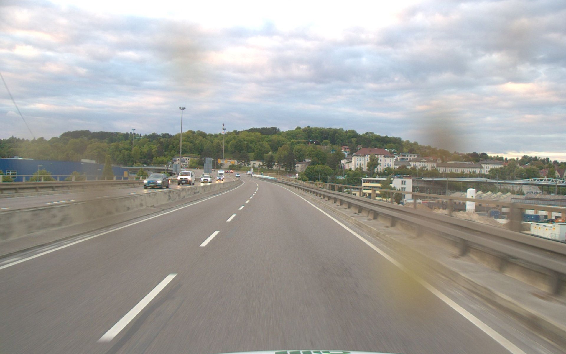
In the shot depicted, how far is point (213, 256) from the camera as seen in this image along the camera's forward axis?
29.5 feet

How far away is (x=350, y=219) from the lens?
16952 millimetres

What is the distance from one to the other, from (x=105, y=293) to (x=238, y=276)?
1988 millimetres

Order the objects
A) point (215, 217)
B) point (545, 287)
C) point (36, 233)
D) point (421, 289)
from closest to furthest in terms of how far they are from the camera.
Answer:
1. point (545, 287)
2. point (421, 289)
3. point (36, 233)
4. point (215, 217)

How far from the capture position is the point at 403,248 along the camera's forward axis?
9.92 m

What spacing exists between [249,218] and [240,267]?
9.27m

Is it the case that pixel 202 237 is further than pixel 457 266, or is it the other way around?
pixel 202 237

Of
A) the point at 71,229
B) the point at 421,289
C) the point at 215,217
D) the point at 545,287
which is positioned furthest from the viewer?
the point at 215,217

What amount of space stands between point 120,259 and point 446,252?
589cm

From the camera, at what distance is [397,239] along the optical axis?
10508 mm

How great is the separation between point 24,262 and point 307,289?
5010mm

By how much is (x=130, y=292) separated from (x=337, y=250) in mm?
4850

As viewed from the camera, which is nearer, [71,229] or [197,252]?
[197,252]

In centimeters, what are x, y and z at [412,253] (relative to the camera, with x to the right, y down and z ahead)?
(244, 147, 931)

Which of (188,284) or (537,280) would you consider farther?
(188,284)

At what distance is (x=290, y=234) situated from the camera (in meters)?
12.7

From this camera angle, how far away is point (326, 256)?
9132mm

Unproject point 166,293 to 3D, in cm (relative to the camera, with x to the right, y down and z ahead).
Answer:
(-158, 147, 618)

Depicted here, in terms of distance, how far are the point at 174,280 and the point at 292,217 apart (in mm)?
11059

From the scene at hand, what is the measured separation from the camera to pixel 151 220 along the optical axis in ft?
53.2

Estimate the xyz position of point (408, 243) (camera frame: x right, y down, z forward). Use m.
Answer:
(2.44, 1.35, 9.66)

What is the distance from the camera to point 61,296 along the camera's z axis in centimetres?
602

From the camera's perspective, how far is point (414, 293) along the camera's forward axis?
6.33 metres
